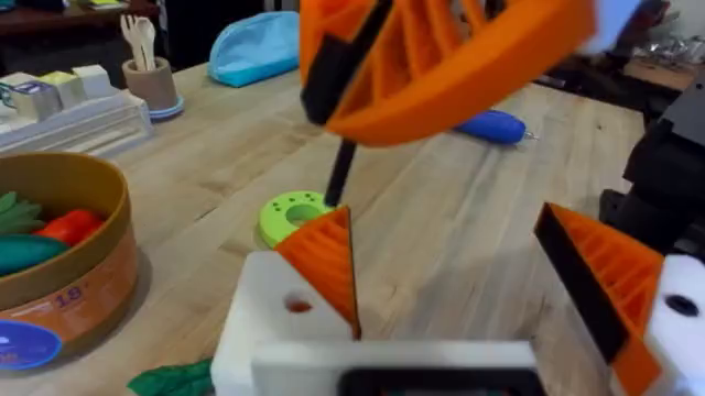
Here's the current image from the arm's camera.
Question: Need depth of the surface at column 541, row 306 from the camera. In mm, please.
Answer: 372

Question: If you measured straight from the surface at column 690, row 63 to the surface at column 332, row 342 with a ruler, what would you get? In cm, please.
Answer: 192.3

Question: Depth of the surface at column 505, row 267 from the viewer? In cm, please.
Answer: 40.8

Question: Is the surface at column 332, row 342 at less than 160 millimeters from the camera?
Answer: yes

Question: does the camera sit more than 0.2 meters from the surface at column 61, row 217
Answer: yes

